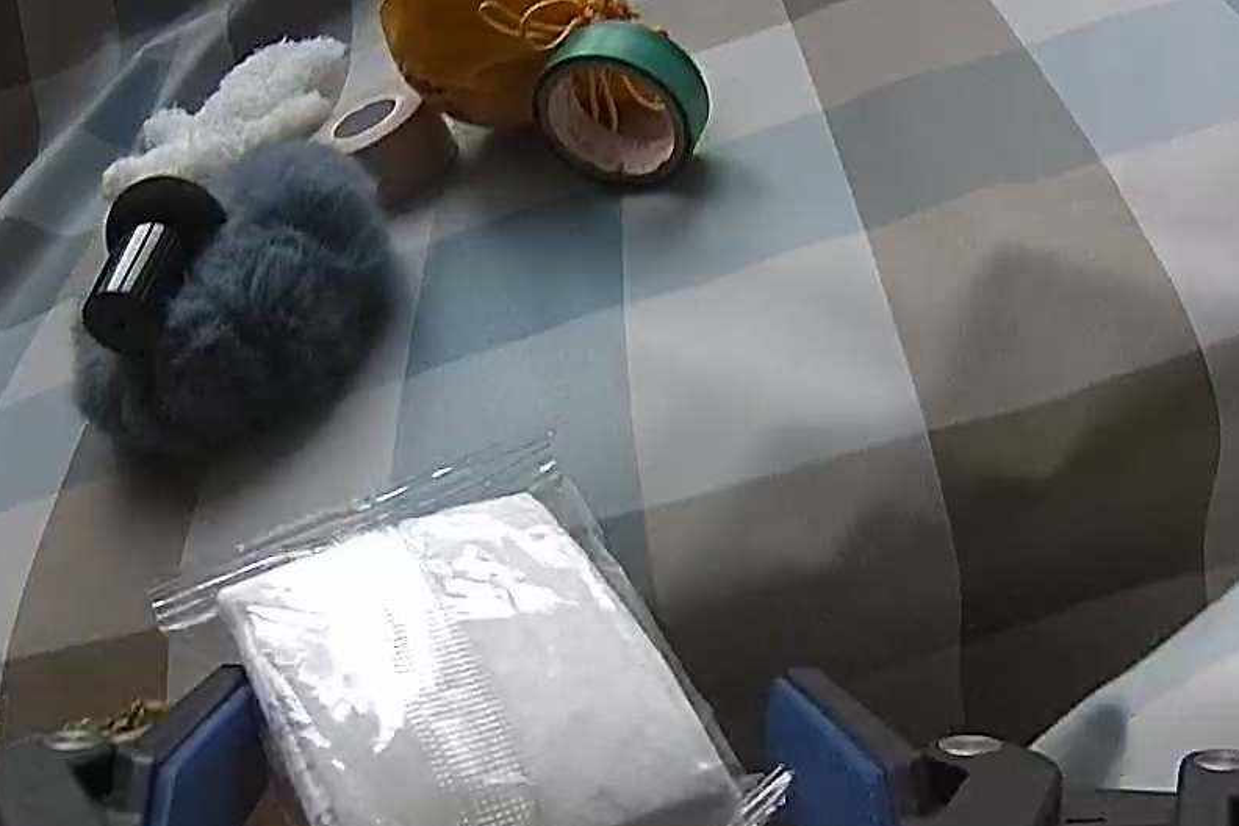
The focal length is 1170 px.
If the shaggy blue-grey fur pouf @ (272, 323) drifted to the left in the image, would it gain clearance from the shiny green tape roll @ (620, 96)?
Yes.

Going sideways from the left border of the picture to the shaggy blue-grey fur pouf @ (272, 323), would the path cross the shiny green tape roll @ (620, 96)'s horizontal position?
No.

